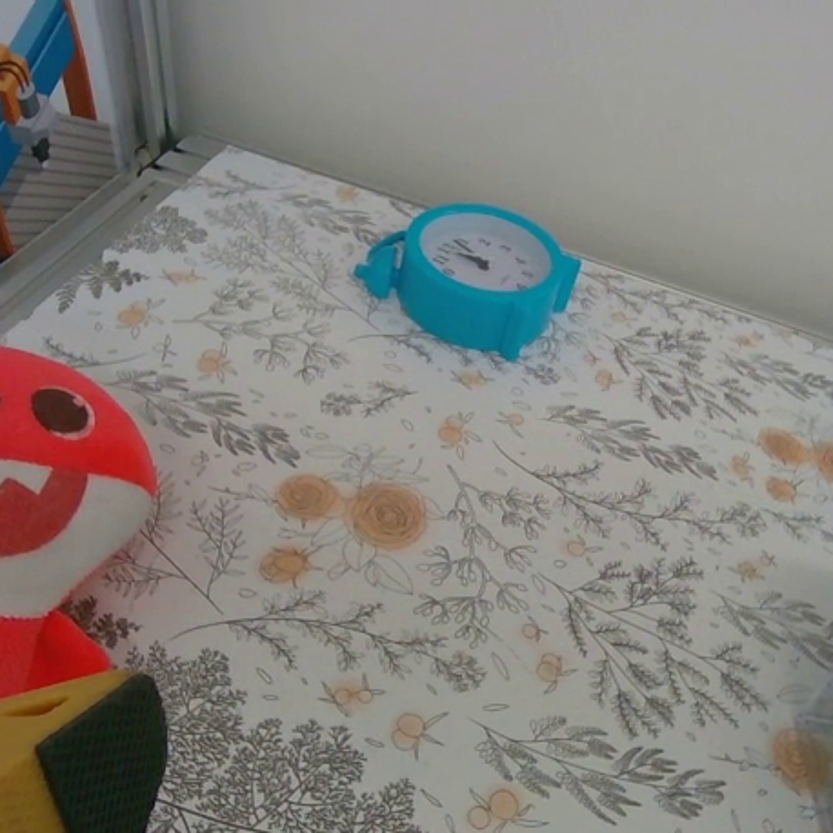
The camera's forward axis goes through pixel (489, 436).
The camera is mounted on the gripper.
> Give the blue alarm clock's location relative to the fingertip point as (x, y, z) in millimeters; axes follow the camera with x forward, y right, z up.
367, -8, 140
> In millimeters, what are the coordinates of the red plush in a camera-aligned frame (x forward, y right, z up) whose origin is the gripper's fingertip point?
151, -159, 24
